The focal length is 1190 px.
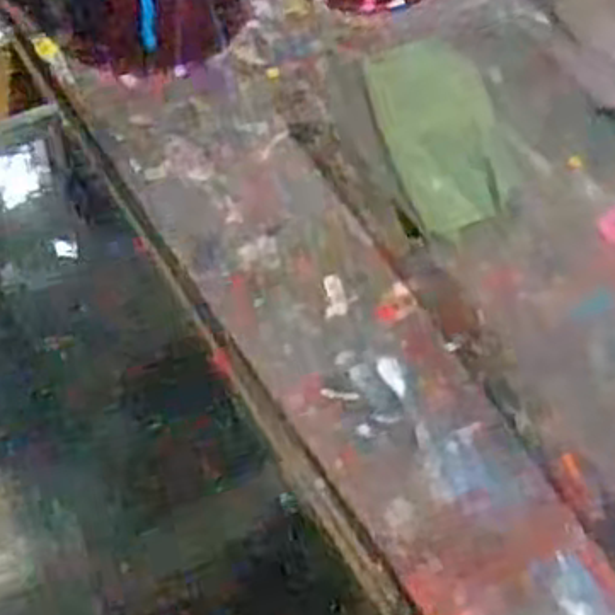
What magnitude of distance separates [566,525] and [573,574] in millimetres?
21

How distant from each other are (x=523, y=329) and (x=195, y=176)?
171 mm

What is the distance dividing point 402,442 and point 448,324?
0.063 meters

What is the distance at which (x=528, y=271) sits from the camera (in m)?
0.549

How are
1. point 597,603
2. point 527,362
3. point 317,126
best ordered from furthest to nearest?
1. point 317,126
2. point 527,362
3. point 597,603

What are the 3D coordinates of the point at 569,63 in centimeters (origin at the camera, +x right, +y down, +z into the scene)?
(13.9, -12.9, 63.0)

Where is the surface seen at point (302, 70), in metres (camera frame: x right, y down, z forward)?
(-0.003, -0.122, 0.610)

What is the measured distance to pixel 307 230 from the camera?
1.834 ft

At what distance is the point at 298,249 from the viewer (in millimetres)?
554

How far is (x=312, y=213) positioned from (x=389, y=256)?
4.2 cm

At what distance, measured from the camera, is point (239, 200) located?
1.852 ft

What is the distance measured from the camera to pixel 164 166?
0.570m

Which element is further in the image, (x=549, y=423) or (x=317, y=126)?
(x=317, y=126)

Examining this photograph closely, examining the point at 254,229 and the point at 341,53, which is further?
the point at 341,53

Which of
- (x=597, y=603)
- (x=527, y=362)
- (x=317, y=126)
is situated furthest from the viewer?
(x=317, y=126)

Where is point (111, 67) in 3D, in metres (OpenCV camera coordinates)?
(-0.099, -0.122, 0.599)

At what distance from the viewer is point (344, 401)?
1.689 ft

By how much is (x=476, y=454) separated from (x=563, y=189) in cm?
14.4

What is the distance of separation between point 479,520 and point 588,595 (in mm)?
52

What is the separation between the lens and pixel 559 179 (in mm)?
576

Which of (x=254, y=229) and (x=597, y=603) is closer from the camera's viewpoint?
(x=597, y=603)

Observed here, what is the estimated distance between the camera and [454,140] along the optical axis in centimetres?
58.9

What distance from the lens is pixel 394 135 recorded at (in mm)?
590
